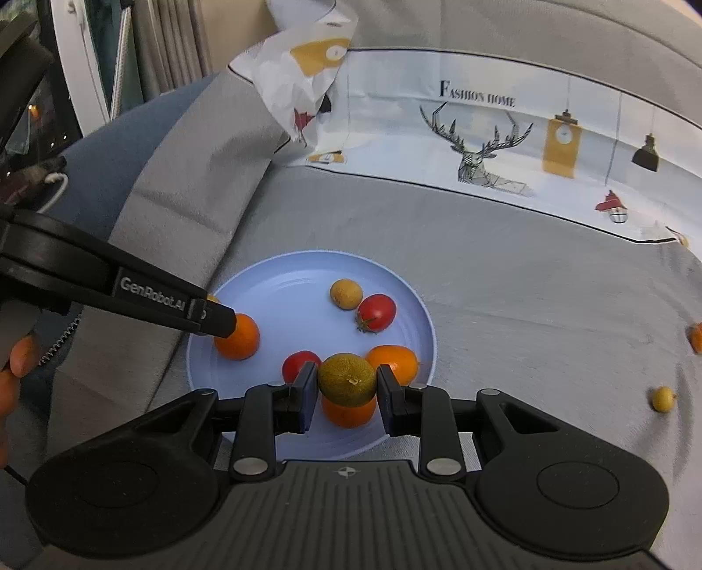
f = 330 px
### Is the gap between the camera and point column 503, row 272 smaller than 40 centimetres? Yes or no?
Yes.

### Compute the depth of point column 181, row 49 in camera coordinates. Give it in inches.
24.5 inches.

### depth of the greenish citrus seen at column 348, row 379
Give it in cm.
12.4 centimetres.

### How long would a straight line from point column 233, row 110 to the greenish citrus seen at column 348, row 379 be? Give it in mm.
331 millimetres.

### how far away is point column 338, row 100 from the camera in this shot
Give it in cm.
50.9 centimetres.

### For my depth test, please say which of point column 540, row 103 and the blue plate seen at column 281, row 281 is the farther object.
Point column 540, row 103.

